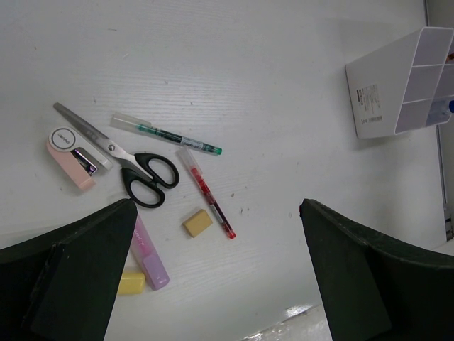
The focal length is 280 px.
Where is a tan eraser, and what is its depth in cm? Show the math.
Location: (199, 222)
Edge pixels: (187, 230), (208, 215)
Apparent size = √((208 - 187)² + (230 - 215)²) = 26 px
True size ≈ 3.2 cm
Depth = focal length · true size / apparent size = 280 · 3.2 / 26 = 34.5 cm
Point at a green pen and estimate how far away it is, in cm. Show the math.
Location: (125, 122)
Edge pixels: (112, 118), (221, 152)
Apparent size = √((221 - 112)² + (152 - 118)²) = 114 px
True size ≈ 14.1 cm
Depth = focal length · true size / apparent size = 280 · 14.1 / 114 = 34.6 cm
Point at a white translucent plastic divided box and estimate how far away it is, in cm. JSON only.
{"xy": [406, 77], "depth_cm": 41.9}
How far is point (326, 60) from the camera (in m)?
0.485
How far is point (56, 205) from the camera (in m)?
0.290
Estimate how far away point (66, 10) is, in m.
0.299
